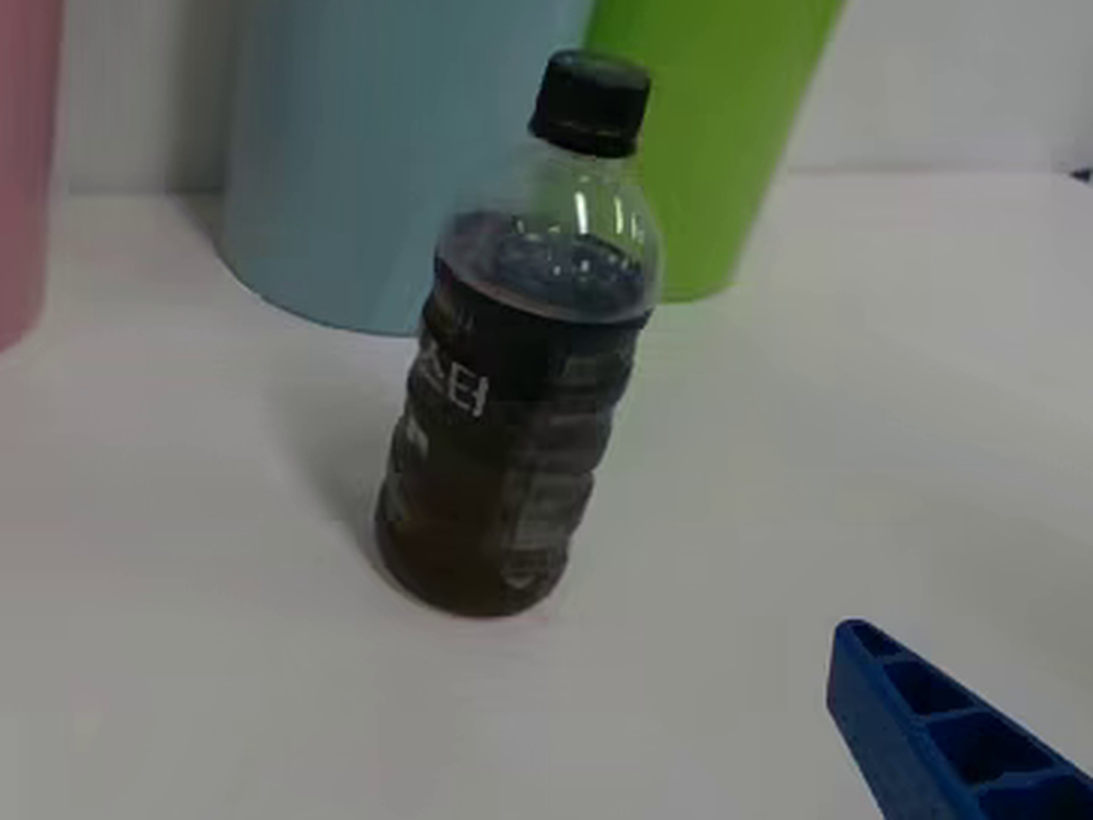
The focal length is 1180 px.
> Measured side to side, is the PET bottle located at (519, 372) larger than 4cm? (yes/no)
yes
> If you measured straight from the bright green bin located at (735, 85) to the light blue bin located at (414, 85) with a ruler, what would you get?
approx. 17.7cm
